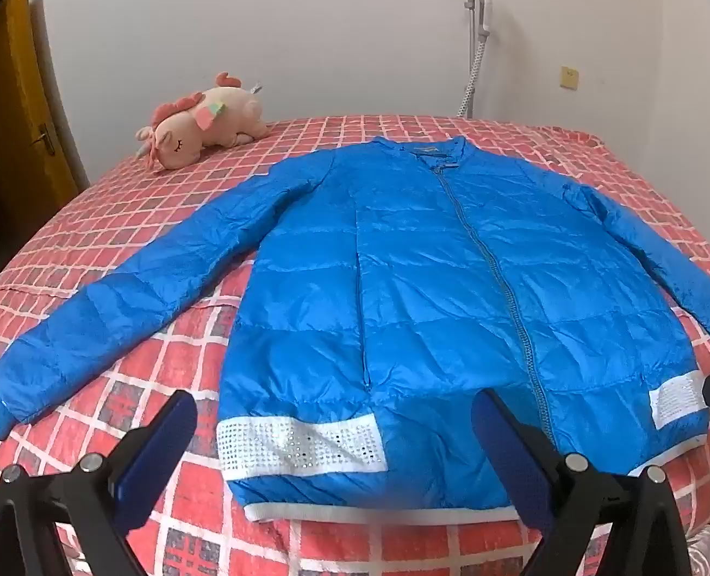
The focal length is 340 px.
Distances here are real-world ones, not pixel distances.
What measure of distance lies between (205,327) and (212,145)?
608 millimetres

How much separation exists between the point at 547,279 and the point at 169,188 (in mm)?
632

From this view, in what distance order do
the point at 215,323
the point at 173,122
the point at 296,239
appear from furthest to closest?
the point at 173,122, the point at 296,239, the point at 215,323

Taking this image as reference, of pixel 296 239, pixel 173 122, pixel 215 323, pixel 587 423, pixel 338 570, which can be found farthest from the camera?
pixel 173 122

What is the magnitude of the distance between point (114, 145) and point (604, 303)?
75.47 inches

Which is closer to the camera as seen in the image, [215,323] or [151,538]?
[151,538]

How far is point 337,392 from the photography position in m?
0.22

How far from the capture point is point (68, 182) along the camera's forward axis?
4.300ft

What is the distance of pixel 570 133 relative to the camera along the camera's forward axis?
2.595ft

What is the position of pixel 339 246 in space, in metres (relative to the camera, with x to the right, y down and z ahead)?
(-0.015, -0.042, 0.335)

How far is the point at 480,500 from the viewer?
6.21 inches

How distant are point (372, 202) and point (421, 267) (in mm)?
146

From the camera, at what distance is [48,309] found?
1.042 feet

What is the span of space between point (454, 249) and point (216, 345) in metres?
0.24

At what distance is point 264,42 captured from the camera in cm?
98.1

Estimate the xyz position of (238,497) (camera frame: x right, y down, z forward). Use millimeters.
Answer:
(-67, 124, 161)

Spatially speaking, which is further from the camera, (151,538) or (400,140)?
(400,140)

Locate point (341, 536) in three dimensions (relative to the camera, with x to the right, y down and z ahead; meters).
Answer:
(-0.006, 0.149, 0.160)

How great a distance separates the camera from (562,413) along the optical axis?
0.623ft

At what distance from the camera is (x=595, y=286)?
27.7 cm

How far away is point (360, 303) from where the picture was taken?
0.905 ft

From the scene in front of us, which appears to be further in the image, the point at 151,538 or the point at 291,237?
the point at 291,237

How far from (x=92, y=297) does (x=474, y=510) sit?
1.377ft
